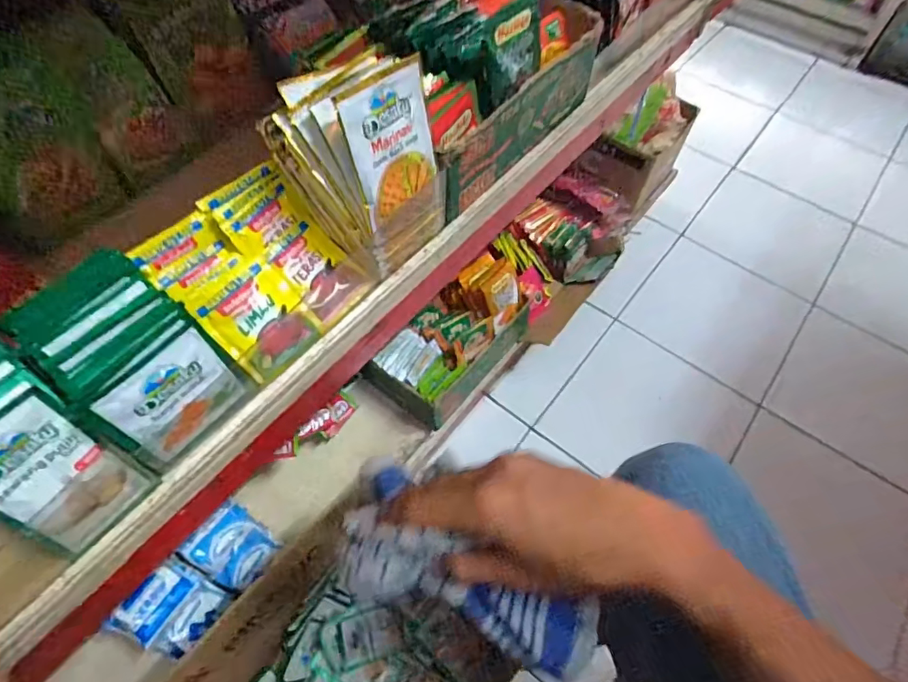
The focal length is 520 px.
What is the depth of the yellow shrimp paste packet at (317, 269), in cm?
42.9
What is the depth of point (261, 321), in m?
0.386
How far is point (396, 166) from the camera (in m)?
0.397
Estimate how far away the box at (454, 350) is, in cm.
85.0
